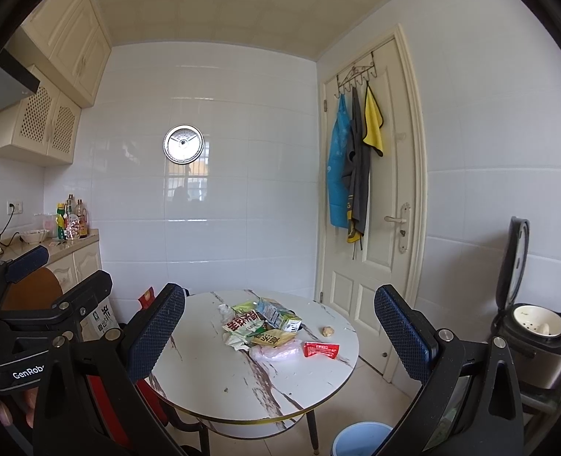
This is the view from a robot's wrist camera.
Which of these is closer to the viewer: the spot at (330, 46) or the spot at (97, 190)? the spot at (97, 190)
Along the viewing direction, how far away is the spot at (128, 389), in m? approximately 0.04 m
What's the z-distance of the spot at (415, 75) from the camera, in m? approximately 0.81 m
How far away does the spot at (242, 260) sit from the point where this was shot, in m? approximately 1.65 m
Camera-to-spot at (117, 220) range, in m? approximately 1.30 m
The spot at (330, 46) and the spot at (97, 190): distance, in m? approximately 2.18 m
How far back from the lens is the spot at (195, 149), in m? approximately 1.45 m
